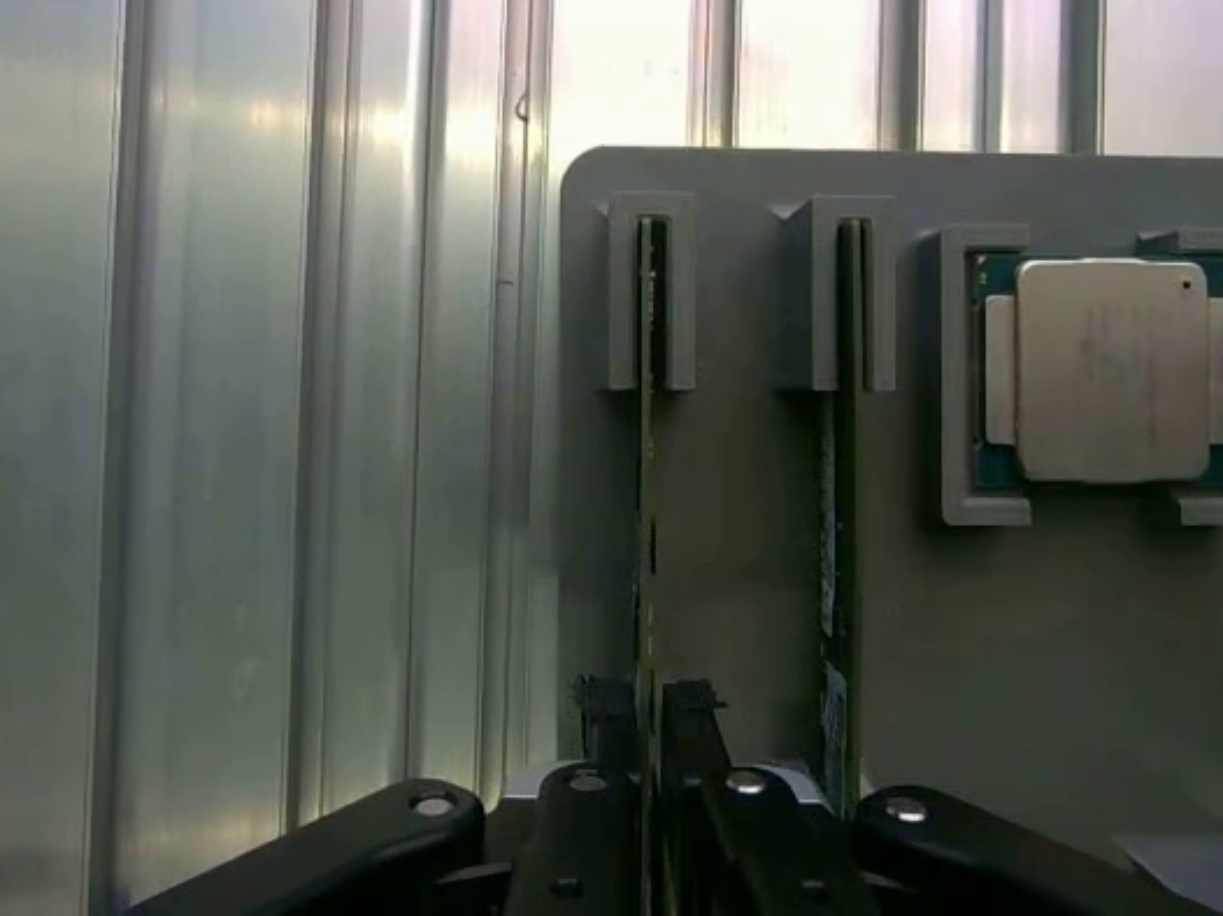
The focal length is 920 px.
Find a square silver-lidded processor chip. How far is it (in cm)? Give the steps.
Position in the image: (1112, 328)
Edges: (1112, 259), (1112, 482)
Span in the image = 482 - 259 = 223 px
True span ≈ 4.3 cm
Depth = focal length * true span / span in the image = 920 * 4.3 / 223 = 17.7 cm
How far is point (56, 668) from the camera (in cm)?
18.6
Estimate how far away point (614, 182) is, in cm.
18.7
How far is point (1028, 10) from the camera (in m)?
0.197
